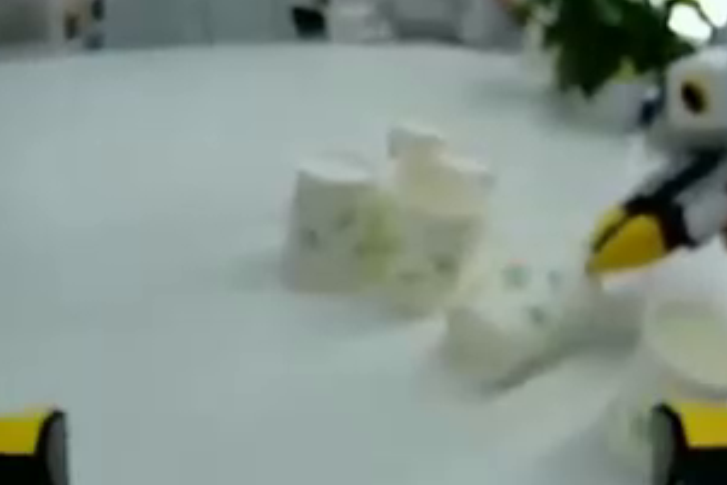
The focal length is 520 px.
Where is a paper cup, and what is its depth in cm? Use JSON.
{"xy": [334, 211], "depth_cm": 34.0}
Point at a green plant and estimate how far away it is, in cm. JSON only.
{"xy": [609, 22], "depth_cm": 70.2}
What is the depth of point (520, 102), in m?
0.914
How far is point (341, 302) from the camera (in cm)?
35.2
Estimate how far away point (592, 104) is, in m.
0.828
